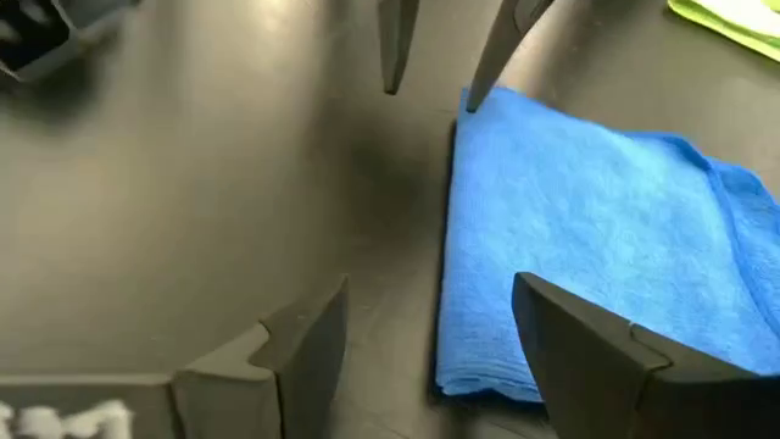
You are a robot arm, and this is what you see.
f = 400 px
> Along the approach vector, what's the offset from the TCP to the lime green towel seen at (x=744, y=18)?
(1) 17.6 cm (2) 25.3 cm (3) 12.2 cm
2
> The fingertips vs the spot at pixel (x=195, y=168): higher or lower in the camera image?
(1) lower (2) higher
1
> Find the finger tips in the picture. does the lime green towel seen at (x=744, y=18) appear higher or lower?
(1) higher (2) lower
1
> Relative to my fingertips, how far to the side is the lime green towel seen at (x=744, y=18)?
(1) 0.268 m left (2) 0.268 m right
2
